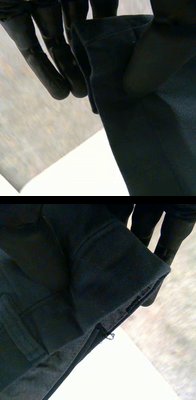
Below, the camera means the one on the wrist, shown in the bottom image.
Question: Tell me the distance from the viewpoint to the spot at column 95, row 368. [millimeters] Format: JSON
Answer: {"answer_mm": 485}

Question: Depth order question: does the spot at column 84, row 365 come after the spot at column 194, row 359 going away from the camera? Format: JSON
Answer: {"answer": false}

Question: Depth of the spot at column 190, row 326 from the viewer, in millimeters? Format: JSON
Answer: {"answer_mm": 566}

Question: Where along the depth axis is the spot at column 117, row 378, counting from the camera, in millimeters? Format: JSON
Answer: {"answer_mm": 514}

